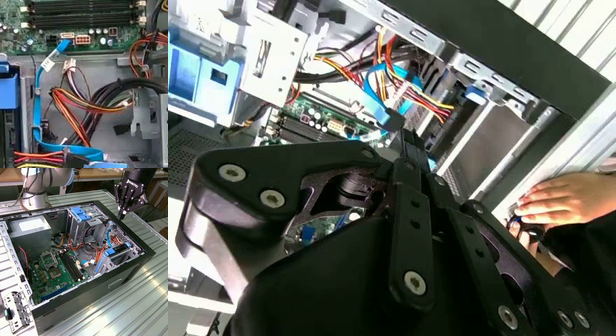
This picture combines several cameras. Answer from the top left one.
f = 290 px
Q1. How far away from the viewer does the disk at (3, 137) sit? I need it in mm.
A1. Depth: 248 mm.

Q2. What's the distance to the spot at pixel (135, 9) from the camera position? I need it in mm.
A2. The depth is 385 mm.

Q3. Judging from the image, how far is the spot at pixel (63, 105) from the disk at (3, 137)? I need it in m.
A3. Roughly 0.10 m in a straight line.

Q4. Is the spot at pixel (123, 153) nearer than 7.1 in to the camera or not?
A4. No

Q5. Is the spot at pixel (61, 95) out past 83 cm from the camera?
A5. No

